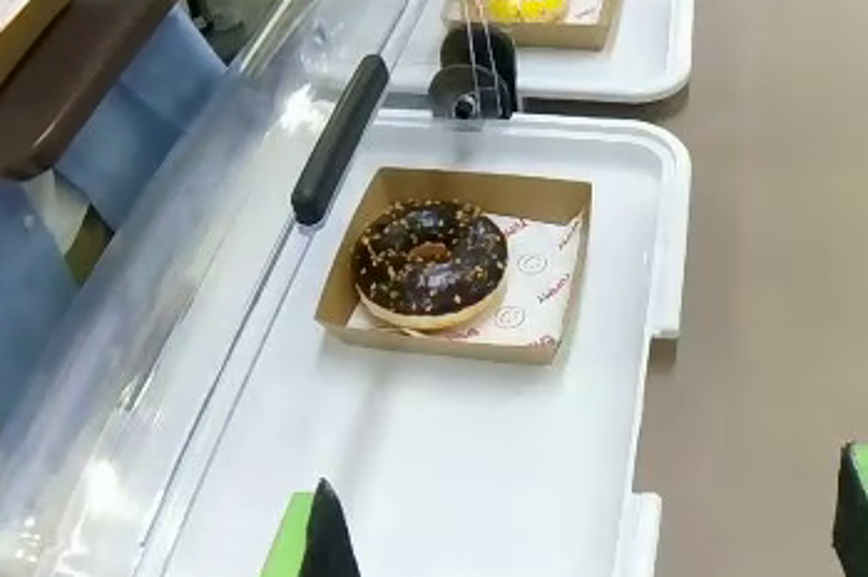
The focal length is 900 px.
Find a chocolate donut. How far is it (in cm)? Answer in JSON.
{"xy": [431, 254], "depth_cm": 54.5}
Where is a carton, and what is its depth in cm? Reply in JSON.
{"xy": [548, 200], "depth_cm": 58.3}
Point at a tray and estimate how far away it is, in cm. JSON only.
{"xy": [642, 68], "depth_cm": 71.7}
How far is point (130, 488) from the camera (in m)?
0.444
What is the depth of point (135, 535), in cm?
42.4
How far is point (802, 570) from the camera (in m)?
0.429
